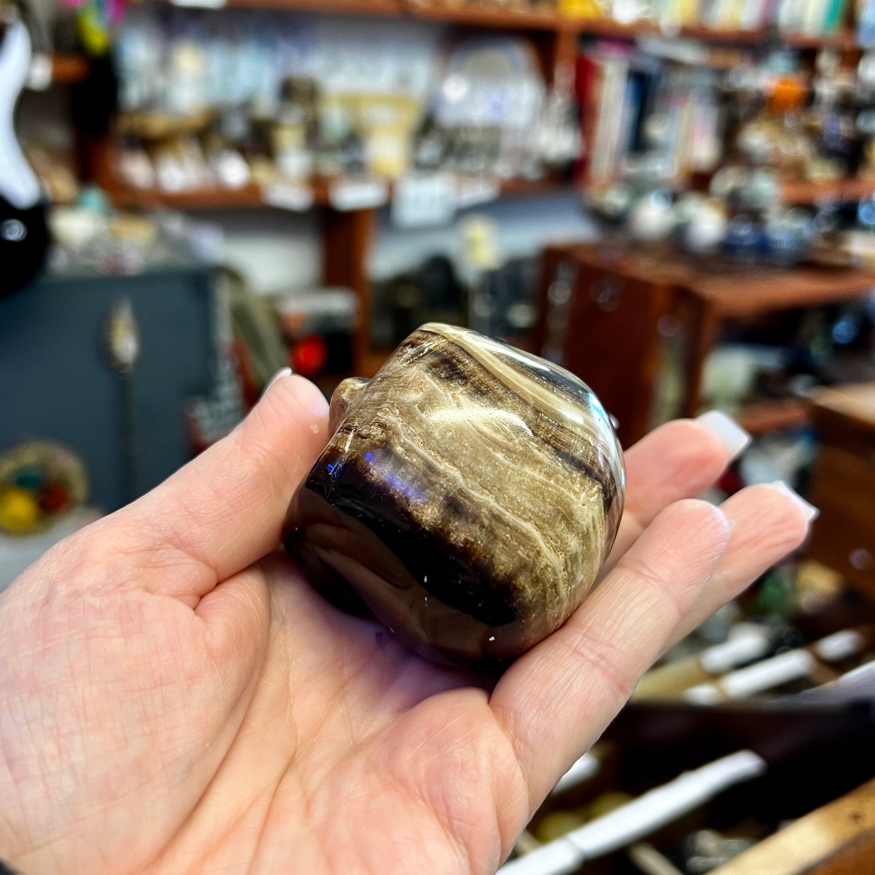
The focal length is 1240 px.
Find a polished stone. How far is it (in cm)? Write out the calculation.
Pixel: (462, 497)
Opposite edges: (357, 613), (570, 373)
Apparent size = sqrt((570 - 357)^2 + (613 - 373)^2) = 321 px
Real size: about 5.6 cm
Depth = focal length * real size / apparent size = 1240 * 5.6 / 321 = 21.6 cm
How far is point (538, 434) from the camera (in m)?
0.220
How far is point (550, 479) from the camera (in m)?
0.217
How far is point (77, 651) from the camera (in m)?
0.214
